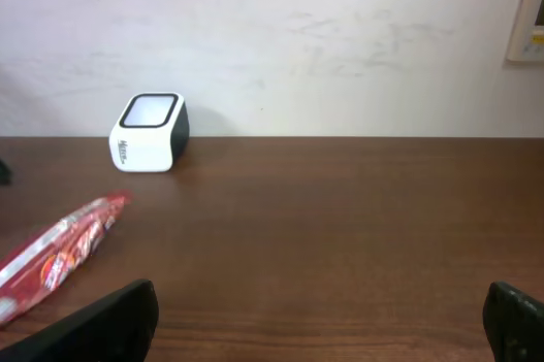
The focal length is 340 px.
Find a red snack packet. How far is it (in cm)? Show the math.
Position in the image: (31, 270)
Endpoints: (40, 235), (68, 273)
Apparent size = sqrt((68 - 40)**2 + (273 - 235)**2) = 47 px
Real size ~ 4.4 cm
Depth = focal length * real size / apparent size = 340 * 4.4 / 47 = 31.8 cm
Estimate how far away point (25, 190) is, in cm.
46.3
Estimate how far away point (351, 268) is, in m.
0.34
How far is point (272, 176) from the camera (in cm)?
49.8
